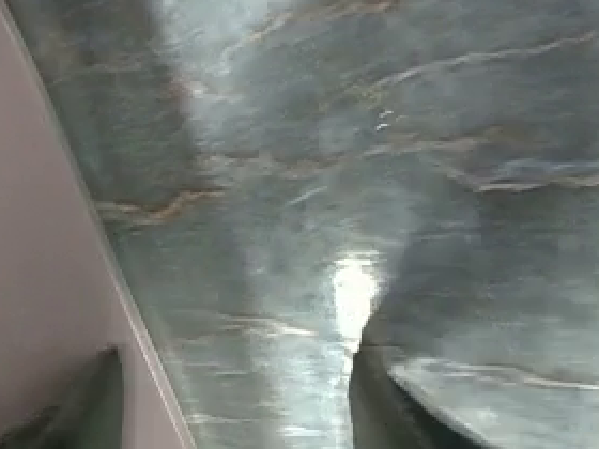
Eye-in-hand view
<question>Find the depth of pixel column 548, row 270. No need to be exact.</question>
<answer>About 13 centimetres.</answer>
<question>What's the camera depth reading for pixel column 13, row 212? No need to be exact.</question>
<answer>Looks like 13 centimetres.</answer>
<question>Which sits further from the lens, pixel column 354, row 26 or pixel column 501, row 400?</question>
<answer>The more distant is pixel column 501, row 400.</answer>
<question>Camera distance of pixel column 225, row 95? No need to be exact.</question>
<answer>12 centimetres or so.</answer>
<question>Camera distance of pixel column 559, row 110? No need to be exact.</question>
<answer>It's about 11 centimetres away.</answer>
